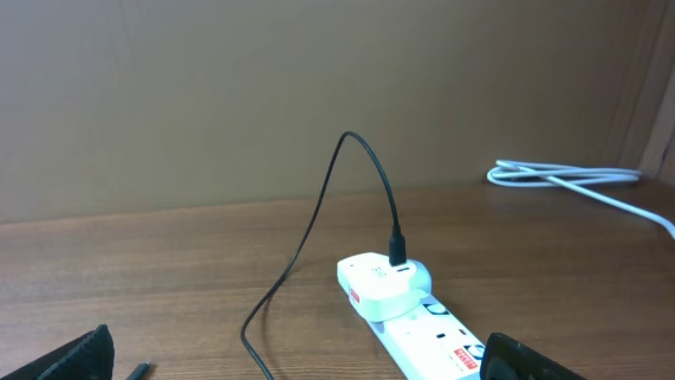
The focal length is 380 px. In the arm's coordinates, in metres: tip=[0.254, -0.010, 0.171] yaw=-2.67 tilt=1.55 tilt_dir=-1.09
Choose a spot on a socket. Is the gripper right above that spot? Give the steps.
Socket: at (426, 335)
Going straight down, the gripper lands: below the image
Error right in the image ≈ 0.087 m
Error up in the image ≈ 0.161 m
Image right, in the arm's axes = (cos(yaw), sin(yaw)) = (cos(-2.67), sin(-2.67)) = (-0.891, -0.454)
Image up, in the arm's axes = (-sin(yaw), cos(yaw)) = (0.454, -0.891)
Move = error right · image right + error up · image up = 0.087 · (-0.891, -0.454) + 0.161 · (0.454, -0.891) = (-0.004, -0.183) m
Goal = tip + move = (0.254, -0.010) + (-0.004, -0.183) = (0.250, -0.193) m
Distance to move = √((-0.004)² + (-0.183)²) = 0.183 m
Lined up (within 0.02 m)? 0.183 ≥ 0.02, so no
